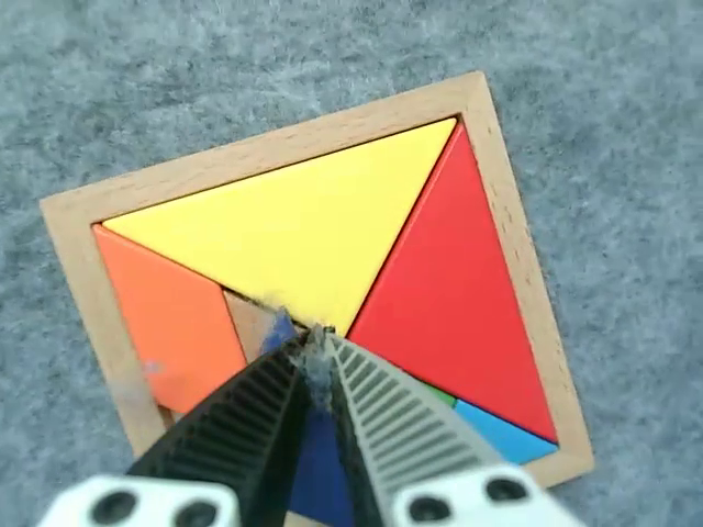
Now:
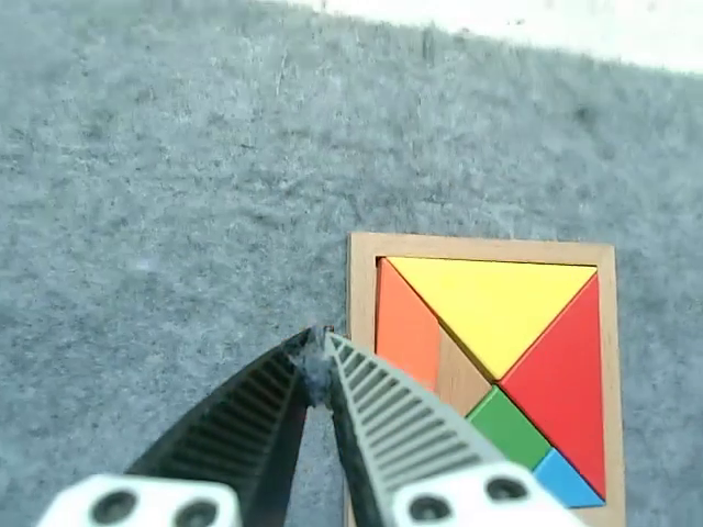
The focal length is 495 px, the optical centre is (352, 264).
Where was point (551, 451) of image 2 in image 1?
[459, 404]
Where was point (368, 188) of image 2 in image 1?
[60, 118]
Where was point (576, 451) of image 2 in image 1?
[495, 396]
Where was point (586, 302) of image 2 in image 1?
[454, 176]
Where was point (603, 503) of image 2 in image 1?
[555, 447]
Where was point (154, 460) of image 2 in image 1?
on the gripper
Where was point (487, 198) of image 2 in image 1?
[260, 65]
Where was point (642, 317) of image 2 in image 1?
[562, 167]
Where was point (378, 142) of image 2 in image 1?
[45, 36]
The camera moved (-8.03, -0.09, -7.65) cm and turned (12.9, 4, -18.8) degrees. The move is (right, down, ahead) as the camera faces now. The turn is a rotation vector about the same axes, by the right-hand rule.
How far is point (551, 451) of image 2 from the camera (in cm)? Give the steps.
Same point in image 1: (459, 404)
Lens distortion: small
Without the rotation = (459, 404) rotated by (-12.9, -4, 18.8) degrees = (358, 556)
Disparity in x = 358 - 551 = -193 px
Pixels from centre = 358 - 352 = 6 px
Depth = (focal length · move right - pixels from centre · move ahead) / disparity = (495 · (-8.03) - 6 · (-7.65)) / (-193) = (-3974.85 - (-45.9)) / (-193) = -3928.95 / (-193) = 20.4 cm
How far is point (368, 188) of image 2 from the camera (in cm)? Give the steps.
Same point in image 1: (60, 118)
Lens distortion: small
Without the rotation = (60, 118) rotated by (-12.9, -4, 18.8) degrees = (76, 139)
Disparity in x = 76 - 368 = -292 px
Pixels from centre = 76 - 352 = -276 px
Depth = (focal length · move right - pixels from centre · move ahead) / disparity = (495 · (-8.03) - (-276) · (-7.65)) / (-292) = (-3974.85 - 2111.4) / (-292) = -6086.25 / (-292) = 20.8 cm
